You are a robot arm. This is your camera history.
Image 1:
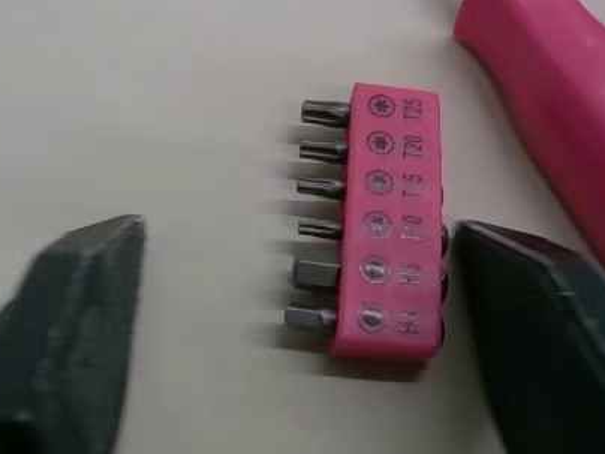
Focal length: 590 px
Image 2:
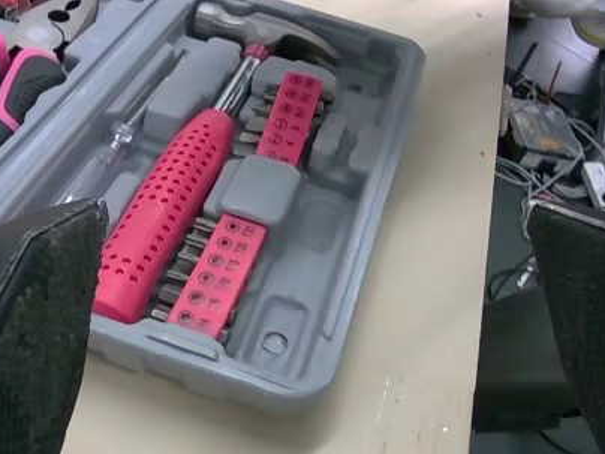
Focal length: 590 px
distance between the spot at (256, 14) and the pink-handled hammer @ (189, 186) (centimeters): 11.3
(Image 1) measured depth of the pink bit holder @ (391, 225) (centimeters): 9.5
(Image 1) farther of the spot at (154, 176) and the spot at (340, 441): spot at (154, 176)
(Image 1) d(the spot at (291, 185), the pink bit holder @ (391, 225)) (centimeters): 2.2
